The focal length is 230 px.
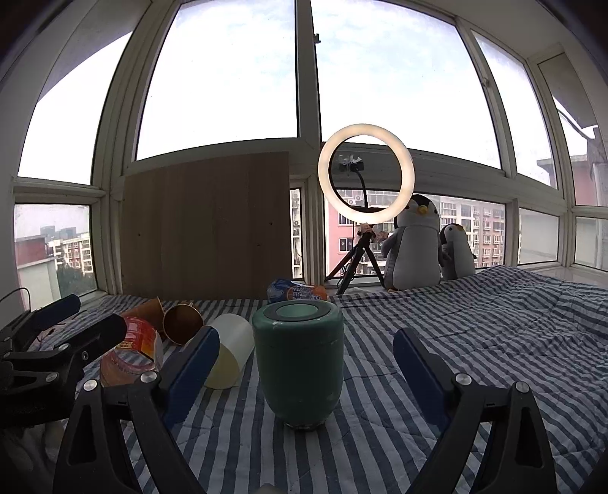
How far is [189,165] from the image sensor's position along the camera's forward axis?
1.911 ft

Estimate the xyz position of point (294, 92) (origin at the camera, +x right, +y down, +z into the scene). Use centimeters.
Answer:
(-3.2, -55.9, 61.5)

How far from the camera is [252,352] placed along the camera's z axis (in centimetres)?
33.7

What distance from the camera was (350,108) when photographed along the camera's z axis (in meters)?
0.65

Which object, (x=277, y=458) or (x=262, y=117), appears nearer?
(x=277, y=458)

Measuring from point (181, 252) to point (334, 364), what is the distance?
0.57 metres

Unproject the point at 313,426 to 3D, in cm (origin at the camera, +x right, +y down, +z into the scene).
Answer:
(0.8, 15.1, 18.0)

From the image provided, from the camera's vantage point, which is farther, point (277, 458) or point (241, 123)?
point (241, 123)

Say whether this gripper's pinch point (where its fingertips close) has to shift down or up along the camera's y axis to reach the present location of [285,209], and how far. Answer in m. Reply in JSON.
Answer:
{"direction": "up", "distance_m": 0.178}

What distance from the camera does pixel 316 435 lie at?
6.91 inches

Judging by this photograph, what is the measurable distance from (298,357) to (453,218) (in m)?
0.85

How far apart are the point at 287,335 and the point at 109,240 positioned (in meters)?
0.82

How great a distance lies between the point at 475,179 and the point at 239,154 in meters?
0.83

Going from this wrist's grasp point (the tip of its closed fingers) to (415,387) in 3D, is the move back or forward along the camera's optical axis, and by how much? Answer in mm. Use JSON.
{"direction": "back", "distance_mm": 49}

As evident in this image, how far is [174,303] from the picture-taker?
53.6 centimetres

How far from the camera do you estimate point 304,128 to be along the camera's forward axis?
2.040 feet

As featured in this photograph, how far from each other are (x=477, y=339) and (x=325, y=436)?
30.3 cm

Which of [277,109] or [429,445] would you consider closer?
[429,445]

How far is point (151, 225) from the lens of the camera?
0.58m

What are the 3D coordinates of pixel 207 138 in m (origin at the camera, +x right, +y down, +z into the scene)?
(-0.311, -0.402, 0.626)

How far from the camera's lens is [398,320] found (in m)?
0.42

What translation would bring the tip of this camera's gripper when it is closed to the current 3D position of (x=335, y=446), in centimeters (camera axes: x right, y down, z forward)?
(2.6, 12.5, 3.0)

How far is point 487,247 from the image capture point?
2.581 ft

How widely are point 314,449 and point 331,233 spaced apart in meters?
0.62

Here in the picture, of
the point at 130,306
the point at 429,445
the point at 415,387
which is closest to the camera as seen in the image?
the point at 415,387

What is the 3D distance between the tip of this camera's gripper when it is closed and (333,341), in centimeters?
5.1

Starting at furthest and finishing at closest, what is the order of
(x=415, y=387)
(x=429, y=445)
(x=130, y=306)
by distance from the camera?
(x=130, y=306), (x=429, y=445), (x=415, y=387)
